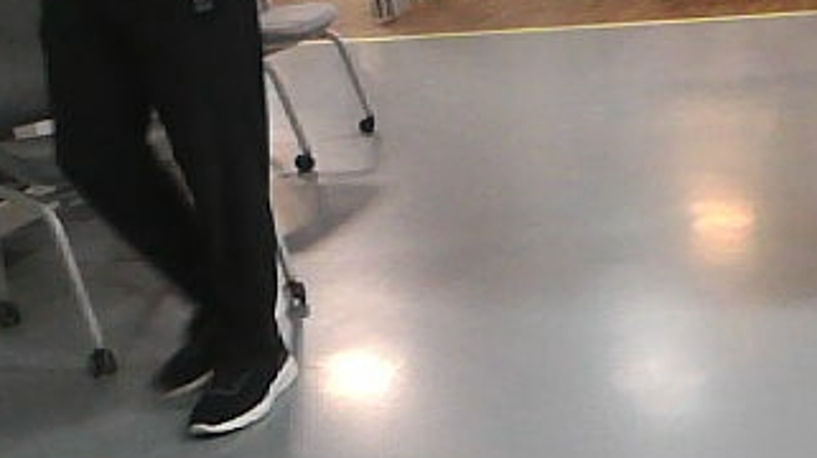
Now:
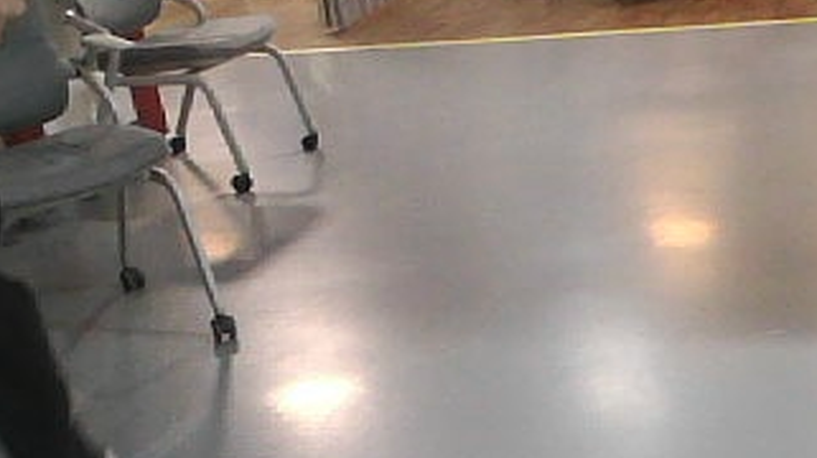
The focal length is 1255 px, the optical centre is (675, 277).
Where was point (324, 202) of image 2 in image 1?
[382, 181]
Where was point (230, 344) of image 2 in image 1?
[301, 308]
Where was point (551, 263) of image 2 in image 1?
[599, 237]
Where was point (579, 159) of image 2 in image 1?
[625, 141]
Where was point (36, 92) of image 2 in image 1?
hidden
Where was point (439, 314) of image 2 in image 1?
[494, 282]
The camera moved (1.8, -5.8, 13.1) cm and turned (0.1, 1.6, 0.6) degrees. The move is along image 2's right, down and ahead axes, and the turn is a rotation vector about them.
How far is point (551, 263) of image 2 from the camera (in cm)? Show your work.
Match in image 1: (599, 237)
Lens distortion: small
Corrected for the turn = (599, 237) rotated by (-0.1, -1.6, -0.6) degrees = (563, 240)
Parallax in y = 240 − 263 = -23 px
Pixels from centre = 240 − 277 = -37 px
Depth = (focal length × move down − pixels from centre × move ahead) ÷ parallax = (1255 × (-5.8) − (-37) × 13.1) ÷ (-23) = (-7279 − (-484.7)) ÷ (-23) = -6794.3 ÷ (-23) = 295.4 cm
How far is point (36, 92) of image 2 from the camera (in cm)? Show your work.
Match in image 1: hidden, so can't triangulate
Depth ≈ 276.5 cm
